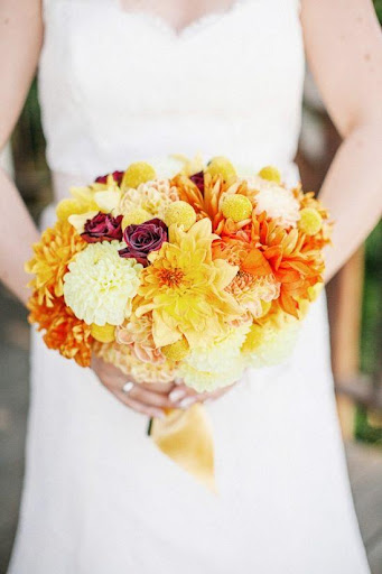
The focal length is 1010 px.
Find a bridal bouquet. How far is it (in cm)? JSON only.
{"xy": [179, 271], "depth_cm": 91.2}
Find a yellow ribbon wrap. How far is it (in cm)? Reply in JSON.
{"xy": [187, 442], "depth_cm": 113.4}
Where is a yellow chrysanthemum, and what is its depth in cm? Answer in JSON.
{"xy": [188, 288], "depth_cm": 91.2}
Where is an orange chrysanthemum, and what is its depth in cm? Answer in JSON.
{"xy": [289, 260], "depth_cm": 94.5}
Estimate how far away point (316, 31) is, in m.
1.163
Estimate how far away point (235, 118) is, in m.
1.183
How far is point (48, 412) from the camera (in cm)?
125.7
